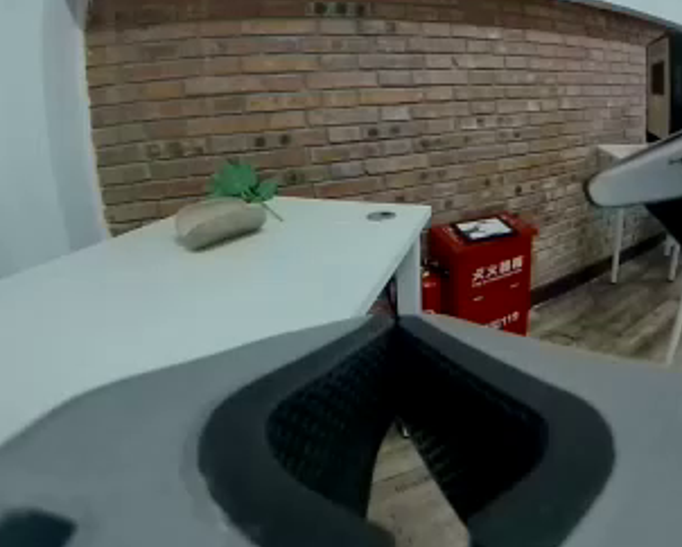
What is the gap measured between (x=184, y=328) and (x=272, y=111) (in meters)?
0.756

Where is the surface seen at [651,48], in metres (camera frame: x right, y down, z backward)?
(1.273, -0.814, -0.827)

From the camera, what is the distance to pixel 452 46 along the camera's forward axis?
96.0 cm

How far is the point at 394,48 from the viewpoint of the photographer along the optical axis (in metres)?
0.931

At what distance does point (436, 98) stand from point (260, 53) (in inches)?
24.29

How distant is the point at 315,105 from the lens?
97.2 centimetres

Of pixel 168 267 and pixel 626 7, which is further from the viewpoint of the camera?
pixel 626 7

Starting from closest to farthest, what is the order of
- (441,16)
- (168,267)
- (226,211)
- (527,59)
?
(168,267) < (226,211) < (441,16) < (527,59)

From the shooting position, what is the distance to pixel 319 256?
0.600 meters

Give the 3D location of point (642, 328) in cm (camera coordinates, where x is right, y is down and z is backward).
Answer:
(129.2, 35.1, -123.5)

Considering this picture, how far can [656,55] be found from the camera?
0.795m

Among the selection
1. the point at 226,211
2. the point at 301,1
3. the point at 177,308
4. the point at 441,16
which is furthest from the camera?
the point at 441,16

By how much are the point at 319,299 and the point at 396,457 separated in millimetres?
854

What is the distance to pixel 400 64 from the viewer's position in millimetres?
960

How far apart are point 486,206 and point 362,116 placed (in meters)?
0.629

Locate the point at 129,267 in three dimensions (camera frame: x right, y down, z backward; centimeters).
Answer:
(-38.0, 1.0, -60.0)

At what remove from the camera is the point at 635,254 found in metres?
1.674

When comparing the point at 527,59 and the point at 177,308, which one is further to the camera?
the point at 527,59

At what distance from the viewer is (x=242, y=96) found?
3.016ft

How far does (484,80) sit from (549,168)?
0.527 m

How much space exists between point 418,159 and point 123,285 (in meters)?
0.951

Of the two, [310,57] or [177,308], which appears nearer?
[177,308]

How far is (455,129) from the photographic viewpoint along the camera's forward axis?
1099mm
